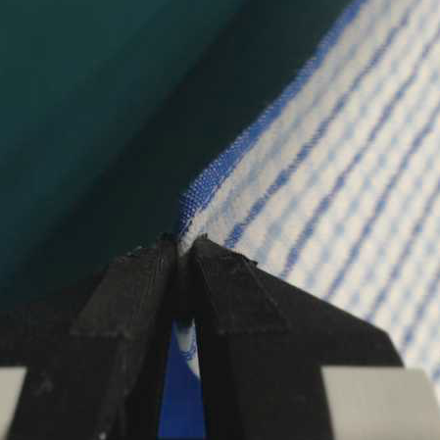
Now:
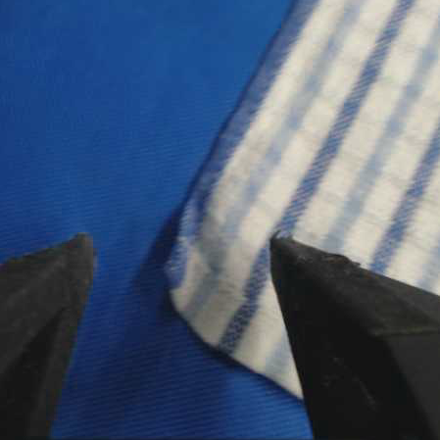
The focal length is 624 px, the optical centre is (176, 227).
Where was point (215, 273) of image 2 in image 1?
out of view
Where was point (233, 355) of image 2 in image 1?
out of view
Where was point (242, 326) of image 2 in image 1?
out of view
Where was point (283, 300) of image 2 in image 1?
on the gripper
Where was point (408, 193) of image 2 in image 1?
out of view
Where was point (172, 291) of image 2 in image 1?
out of view
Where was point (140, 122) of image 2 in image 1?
out of view
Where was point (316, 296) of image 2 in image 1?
on the gripper
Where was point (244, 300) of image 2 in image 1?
out of view
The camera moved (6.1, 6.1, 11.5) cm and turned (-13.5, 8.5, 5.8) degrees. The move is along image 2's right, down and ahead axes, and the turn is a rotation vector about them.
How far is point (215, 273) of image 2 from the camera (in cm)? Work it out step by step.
Same point in image 1: out of view, so can't triangulate
Depth ≈ 16.0 cm
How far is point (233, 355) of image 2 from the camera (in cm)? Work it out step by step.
Same point in image 1: out of view, so can't triangulate
Depth ≈ 15.6 cm
